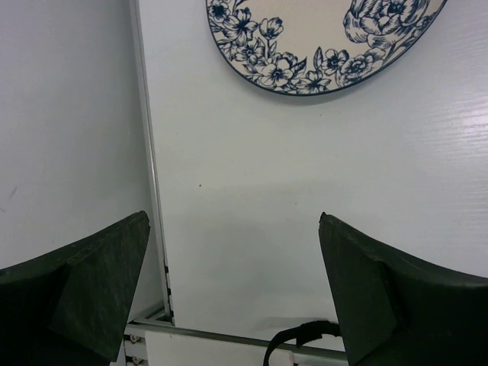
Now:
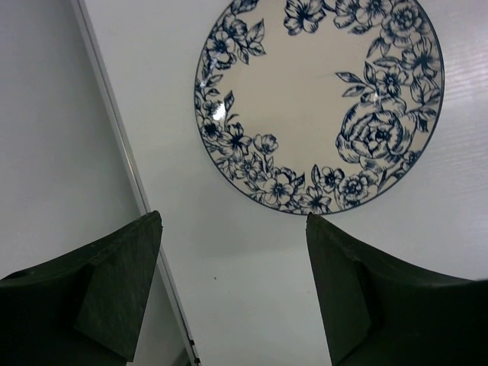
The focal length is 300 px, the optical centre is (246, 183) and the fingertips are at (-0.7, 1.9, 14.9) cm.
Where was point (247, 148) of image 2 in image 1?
[251, 34]
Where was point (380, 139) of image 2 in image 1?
[393, 14]
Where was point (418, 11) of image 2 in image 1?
out of view
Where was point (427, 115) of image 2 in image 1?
out of view
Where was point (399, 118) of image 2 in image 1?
out of view
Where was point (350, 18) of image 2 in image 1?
out of view
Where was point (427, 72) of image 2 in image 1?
out of view
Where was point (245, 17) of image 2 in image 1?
out of view
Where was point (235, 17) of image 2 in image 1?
out of view
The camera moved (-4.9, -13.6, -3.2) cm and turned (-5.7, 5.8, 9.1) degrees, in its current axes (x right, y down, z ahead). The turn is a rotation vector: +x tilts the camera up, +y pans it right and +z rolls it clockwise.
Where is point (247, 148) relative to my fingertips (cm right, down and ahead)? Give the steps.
Match in image 1: (251, 34)
Lens distortion: small
With the camera's turn undone = (251, 34) rotated by (5.7, -5.8, -9.1) degrees = (192, -3)
Parallax in y = -3 - 148 = -151 px
Pixels from centre = -3 - 183 = -186 px
Depth = (focal length * move down - pixels from centre * move ahead) / parallax = (300 * (-13.6) - (-186) * (-3.2)) / (-151) = (-4080 - 595.2) / (-151) = -4675.2 / (-151) = 31.0 cm
Right of the camera = (x - centre x) * depth / focal length = (247 - 246) * 31.0 / 300 = 0.1 cm
Down from the camera = (y - centre y) * depth / focal length = (148 - 183) * 31.0 / 300 = -3.6 cm
Offset = (right, down, depth) - fingertips = (0.1, -3.6, 31.0) - (-0.7, 1.9, 14.9) = (0.8, -5.5, 16.1) cm
Would the fingertips close on that exact spot? no
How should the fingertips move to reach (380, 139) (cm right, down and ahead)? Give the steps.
Match in image 1: (393, 14)
Lens distortion: small
With the camera's turn undone = (393, 14) rotated by (5.7, -5.8, -9.1) degrees = (334, -40)
Parallax in y = -40 - 139 = -179 px
Pixels from centre = -40 - 183 = -223 px
Depth = (focal length * move down - pixels from centre * move ahead) / parallax = (300 * (-13.6) - (-223) * (-3.2)) / (-179) = (-4080 - 713.6) / (-179) = -4793.6 / (-179) = 26.8 cm
Right of the camera = (x - centre x) * depth / focal length = (380 - 246) * 26.8 / 300 = 12.0 cm
Down from the camera = (y - centre y) * depth / focal length = (139 - 183) * 26.8 / 300 = -3.9 cm
Offset = (right, down, depth) - fingertips = (12.0, -3.9, 26.8) - (-0.7, 1.9, 14.9) = (12.7, -5.8, 11.9) cm
Would the fingertips close on that exact spot? no
